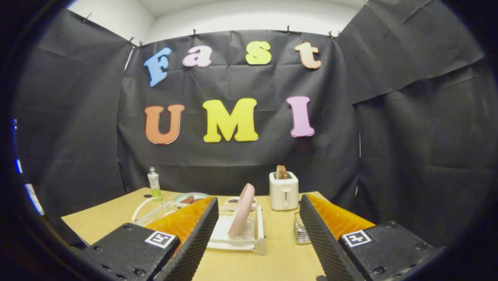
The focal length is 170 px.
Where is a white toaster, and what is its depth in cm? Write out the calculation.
Position in the image: (284, 191)
Endpoints: (269, 191), (298, 190)
Size in pixels = √((298 - 269)² + (191 - 190)²) = 29 px
Actual size ≈ 12.2 cm
Distance from the camera = focal length · actual size / size in pixels = 170 · 12.2 / 29 = 71.5 cm
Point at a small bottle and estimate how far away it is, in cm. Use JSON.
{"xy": [153, 184], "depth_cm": 68.4}
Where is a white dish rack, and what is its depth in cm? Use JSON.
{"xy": [241, 241], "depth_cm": 31.9}
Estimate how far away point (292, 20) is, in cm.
118.5
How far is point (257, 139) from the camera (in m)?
1.05
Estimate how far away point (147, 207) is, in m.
0.56
